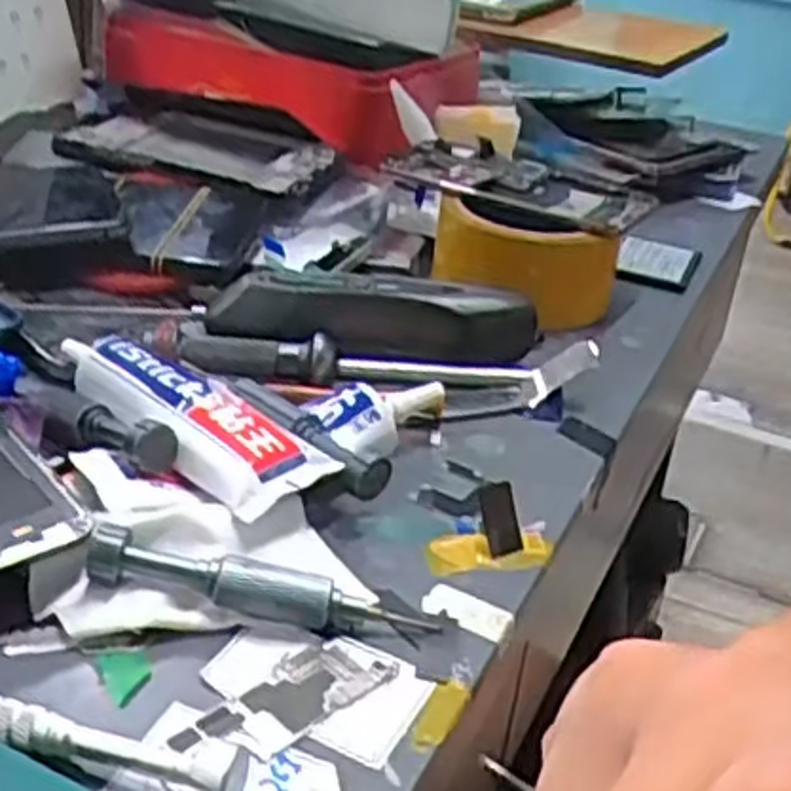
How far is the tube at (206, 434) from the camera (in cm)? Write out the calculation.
Edge pixels: (66, 339), (293, 493)
True span ≈ 10.2 cm
Span in the image = √((293 - 66)² + (493 - 339)²) = 274 px
Focal length ≈ 1080 px
Distance from the camera = focal length × true span / span in the image = 1080 × 10.2 / 274 = 40.2 cm
